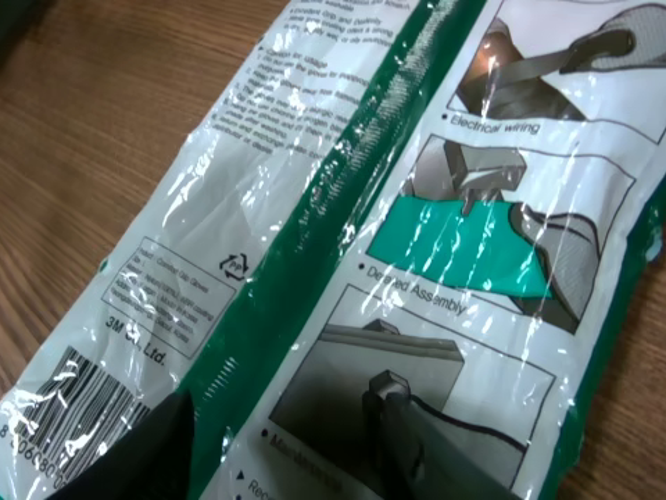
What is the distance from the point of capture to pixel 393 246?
115 millimetres

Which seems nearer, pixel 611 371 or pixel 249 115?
pixel 611 371

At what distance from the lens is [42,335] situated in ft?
0.511

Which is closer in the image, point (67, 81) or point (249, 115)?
point (249, 115)

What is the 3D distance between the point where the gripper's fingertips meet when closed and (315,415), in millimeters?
12

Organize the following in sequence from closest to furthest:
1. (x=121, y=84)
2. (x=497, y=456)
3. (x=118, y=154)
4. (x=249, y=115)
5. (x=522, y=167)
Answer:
(x=497, y=456) → (x=522, y=167) → (x=249, y=115) → (x=118, y=154) → (x=121, y=84)

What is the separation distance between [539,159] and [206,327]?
0.305ft

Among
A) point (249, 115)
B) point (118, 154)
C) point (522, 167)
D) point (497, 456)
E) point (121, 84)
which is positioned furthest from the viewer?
point (121, 84)

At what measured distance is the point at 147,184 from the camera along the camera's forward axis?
0.561 ft

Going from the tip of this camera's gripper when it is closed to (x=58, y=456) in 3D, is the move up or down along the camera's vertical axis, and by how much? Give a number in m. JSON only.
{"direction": "down", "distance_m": 0.021}

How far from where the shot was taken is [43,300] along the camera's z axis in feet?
0.533

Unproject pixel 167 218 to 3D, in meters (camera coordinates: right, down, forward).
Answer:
(-0.052, -0.010, 0.135)

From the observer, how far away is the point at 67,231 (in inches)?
6.86

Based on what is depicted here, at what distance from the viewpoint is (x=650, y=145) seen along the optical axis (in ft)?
0.349

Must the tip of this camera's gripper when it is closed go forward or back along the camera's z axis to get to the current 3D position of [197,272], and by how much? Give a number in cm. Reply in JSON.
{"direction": "forward", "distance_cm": 3.2}

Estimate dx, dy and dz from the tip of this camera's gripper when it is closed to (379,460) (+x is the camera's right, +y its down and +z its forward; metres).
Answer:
(0.019, 0.009, 0.000)

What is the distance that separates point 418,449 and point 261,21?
181 mm

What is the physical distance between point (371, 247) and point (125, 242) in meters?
0.077

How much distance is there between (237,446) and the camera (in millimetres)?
105

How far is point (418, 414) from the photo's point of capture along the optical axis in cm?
8.2

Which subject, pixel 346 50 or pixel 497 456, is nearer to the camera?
pixel 497 456

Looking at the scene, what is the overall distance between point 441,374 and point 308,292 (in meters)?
0.038

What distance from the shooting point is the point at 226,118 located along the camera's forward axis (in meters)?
0.148

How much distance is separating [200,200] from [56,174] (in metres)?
0.105

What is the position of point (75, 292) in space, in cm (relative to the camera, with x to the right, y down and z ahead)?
(-9.6, 1.6, 15.9)

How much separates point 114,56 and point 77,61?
2.9 centimetres

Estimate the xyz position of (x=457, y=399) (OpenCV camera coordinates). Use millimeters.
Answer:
(25, 31, 95)
